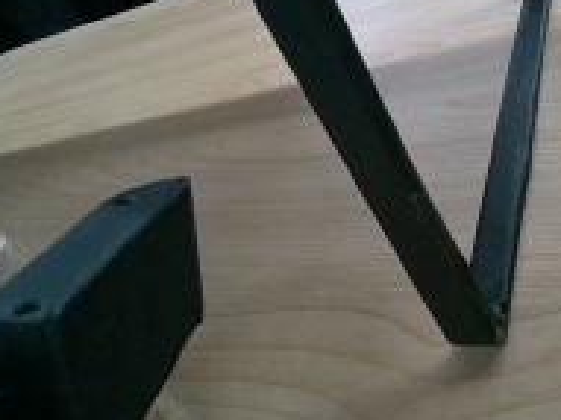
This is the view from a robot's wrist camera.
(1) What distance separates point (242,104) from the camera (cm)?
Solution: It's 33.4 cm away.
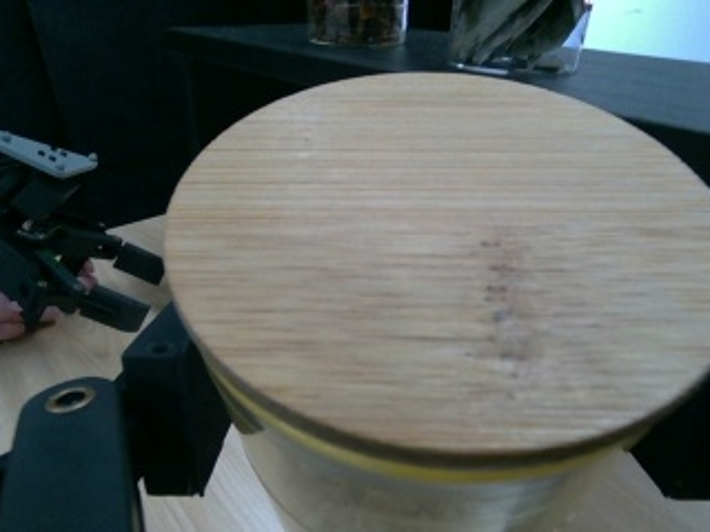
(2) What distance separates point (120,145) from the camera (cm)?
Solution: It's 122.4 cm away.
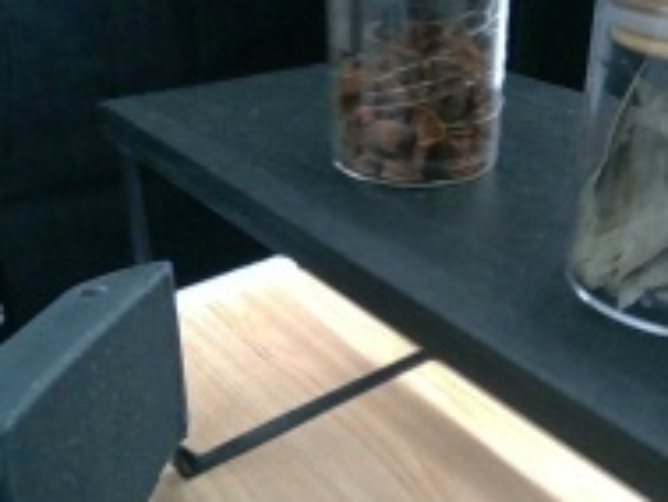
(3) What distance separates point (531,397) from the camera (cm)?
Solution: It's 17.9 cm away.
